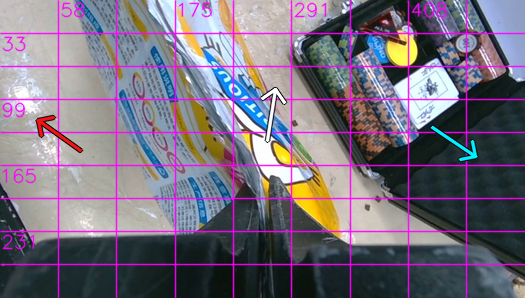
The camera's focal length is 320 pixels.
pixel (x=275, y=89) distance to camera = 41.6 centimeters
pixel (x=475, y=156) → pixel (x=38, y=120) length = 52.4 centimeters
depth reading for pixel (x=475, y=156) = 39.1 centimeters
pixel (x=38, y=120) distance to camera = 35.1 centimeters
